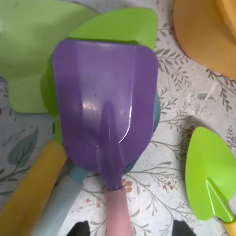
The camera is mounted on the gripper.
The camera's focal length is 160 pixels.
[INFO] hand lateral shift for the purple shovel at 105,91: 14 mm left.
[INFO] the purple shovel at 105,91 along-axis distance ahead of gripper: 41 mm.
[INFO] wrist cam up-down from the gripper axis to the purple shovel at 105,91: 65 mm up.
